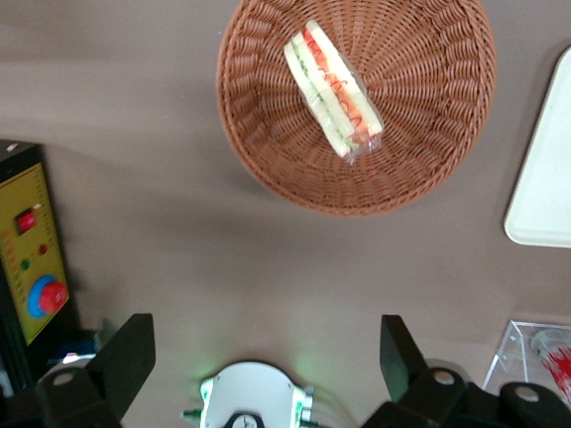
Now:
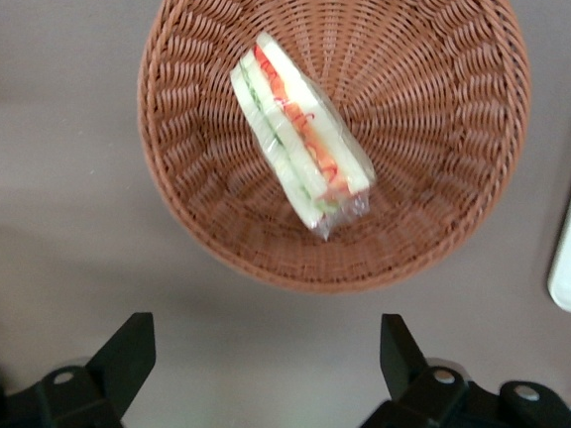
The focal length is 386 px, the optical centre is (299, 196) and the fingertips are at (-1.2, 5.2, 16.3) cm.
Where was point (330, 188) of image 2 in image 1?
[356, 131]
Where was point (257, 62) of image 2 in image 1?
[305, 41]
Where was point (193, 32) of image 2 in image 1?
[261, 16]
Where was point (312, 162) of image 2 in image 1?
[344, 114]
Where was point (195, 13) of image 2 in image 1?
[265, 3]
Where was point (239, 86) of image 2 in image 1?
[291, 58]
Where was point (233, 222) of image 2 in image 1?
[274, 160]
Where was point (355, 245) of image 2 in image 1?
[363, 183]
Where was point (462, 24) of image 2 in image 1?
[453, 23]
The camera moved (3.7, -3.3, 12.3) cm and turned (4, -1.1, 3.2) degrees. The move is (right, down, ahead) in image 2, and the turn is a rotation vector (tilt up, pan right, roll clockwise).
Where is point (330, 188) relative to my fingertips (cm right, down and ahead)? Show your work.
In image 1: (356, 131)
Lens distortion: small
Corrected for the turn = (356, 131) rotated by (-4, 1.1, -3.2) degrees = (360, 155)
Disparity in y = 155 - 188 = -33 px
Pixels from centre = 155 - 196 = -41 px
Depth = (focal length * move down - pixels from centre * move ahead) / disparity = (386 * (-3.3) - (-41) * 12.3) / (-33) = (-1273.8 - (-504.3)) / (-33) = -769.5 / (-33) = 23.3 cm
Right of the camera = (x - centre x) * depth / focal length = (330 - 299) * 23.3 / 386 = 1.9 cm
Down from the camera = (y - centre y) * depth / focal length = (188 - 196) * 23.3 / 386 = -0.5 cm
Offset = (right, down, depth) - fingertips = (1.9, -0.5, 23.3) - (-1.2, 5.2, 16.3) = (3.1, -5.7, 7.0) cm
Between the fingers? no
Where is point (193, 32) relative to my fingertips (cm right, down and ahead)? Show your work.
In image 1: (261, 16)
Lens distortion: small
Corrected for the turn = (261, 16) rotated by (-4, 1.1, -3.2) degrees = (261, 50)
Disparity in x = 261 - 193 = 68 px
Pixels from centre = 261 - 299 = -38 px
Depth = (focal length * move right - pixels from centre * move ahead) / disparity = (386 * 3.7 - (-38) * 12.3) / 68 = (1428.2 - (-467.4)) / 68 = 1895.6 / 68 = 27.9 cm
Right of the camera: about -7.7 cm
Down from the camera: about -12.0 cm
Offset = (right, down, depth) - fingertips = (-7.7, -12.0, 27.9) - (-1.2, 5.2, 16.3) = (-6.5, -17.2, 11.6) cm
Between the fingers? no
